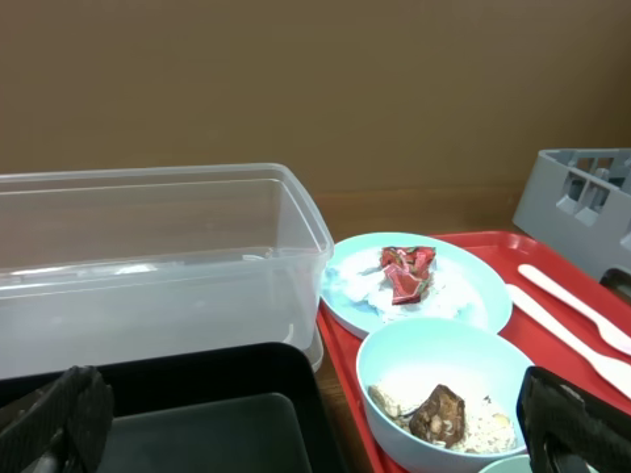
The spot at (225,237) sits 455 mm from the camera.
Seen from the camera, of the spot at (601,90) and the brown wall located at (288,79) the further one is the spot at (601,90).
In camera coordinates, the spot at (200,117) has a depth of 547 mm.
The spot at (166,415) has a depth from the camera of 286 mm.
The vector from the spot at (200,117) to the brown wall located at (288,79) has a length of 124 mm.
